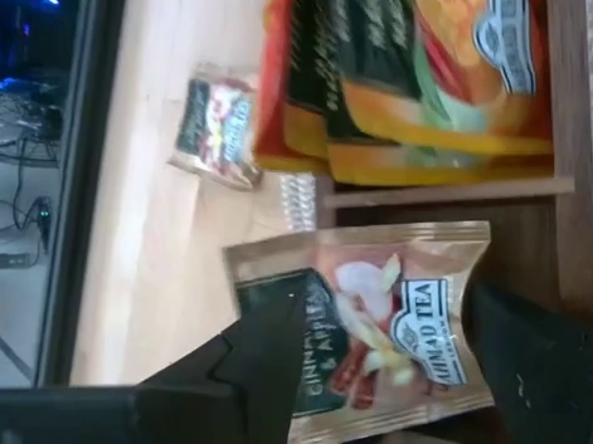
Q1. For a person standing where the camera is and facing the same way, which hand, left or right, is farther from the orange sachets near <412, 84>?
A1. left

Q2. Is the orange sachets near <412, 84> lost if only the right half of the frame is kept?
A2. no

